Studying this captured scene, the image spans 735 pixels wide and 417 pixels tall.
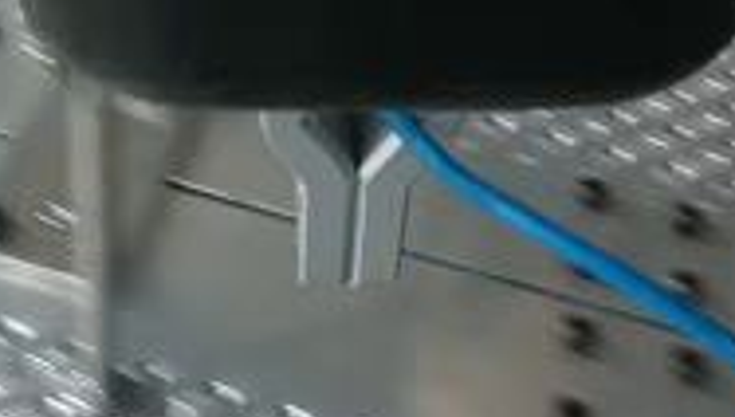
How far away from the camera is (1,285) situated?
1.089 feet

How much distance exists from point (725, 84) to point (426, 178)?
0.437 feet

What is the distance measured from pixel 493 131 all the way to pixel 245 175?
0.090 m

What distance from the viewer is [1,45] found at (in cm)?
40.0

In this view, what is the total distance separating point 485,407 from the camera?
333mm

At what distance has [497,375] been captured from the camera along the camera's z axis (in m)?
0.341

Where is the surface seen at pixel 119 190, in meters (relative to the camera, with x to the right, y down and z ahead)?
(-0.076, -0.005, 0.361)

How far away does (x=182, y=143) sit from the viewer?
0.382m

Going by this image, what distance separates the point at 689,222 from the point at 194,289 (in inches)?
6.34

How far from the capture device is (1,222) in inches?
13.39

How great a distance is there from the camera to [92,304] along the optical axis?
11.21 inches

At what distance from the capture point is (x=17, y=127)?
371 millimetres

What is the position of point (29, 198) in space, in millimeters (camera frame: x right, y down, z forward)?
(-101, -3, 351)

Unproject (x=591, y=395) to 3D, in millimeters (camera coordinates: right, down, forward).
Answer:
(62, 52, 343)

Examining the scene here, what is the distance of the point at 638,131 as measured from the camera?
42.7 cm

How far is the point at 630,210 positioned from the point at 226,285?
13.8cm
